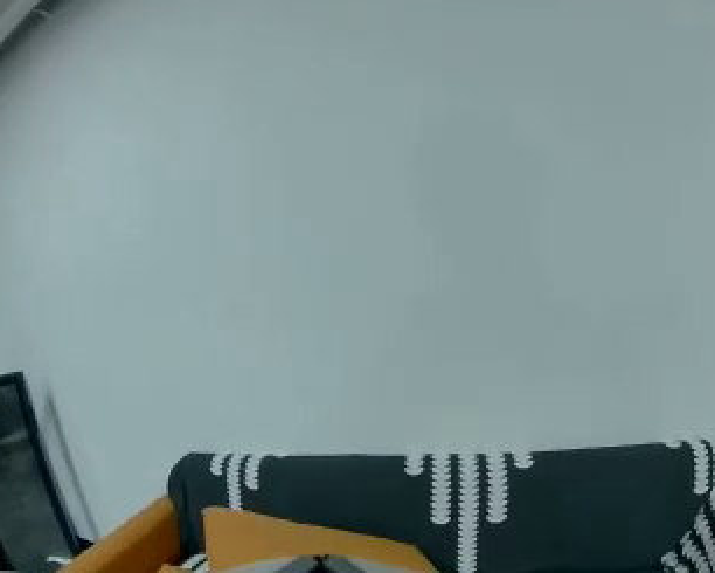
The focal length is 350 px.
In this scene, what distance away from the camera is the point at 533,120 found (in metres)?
0.797

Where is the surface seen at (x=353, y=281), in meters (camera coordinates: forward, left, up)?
(0.877, 0.008, 0.012)

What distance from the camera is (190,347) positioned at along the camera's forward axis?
3.237ft

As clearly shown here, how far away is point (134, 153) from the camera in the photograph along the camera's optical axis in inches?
42.95

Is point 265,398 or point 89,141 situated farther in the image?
point 89,141

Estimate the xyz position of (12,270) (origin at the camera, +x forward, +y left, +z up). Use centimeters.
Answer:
(128.2, 157.6, 20.1)

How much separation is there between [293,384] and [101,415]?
846 millimetres

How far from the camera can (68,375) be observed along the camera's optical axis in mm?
1143

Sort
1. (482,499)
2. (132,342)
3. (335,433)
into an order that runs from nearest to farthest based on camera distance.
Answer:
(482,499) < (335,433) < (132,342)

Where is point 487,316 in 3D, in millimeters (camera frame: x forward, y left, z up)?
(798, -295, -60)

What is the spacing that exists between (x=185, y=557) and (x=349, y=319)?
925 mm

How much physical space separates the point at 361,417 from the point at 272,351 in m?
0.295

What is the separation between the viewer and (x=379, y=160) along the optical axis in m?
0.879

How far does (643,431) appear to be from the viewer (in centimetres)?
68.2

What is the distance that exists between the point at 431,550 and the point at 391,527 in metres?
0.115

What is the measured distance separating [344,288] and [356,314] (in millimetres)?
69

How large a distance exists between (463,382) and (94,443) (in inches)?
54.65

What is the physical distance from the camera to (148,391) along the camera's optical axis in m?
1.025

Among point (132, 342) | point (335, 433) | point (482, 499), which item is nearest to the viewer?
point (482, 499)

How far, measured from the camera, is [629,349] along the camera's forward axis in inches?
28.07

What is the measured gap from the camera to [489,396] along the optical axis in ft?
2.561

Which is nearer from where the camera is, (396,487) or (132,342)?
(396,487)
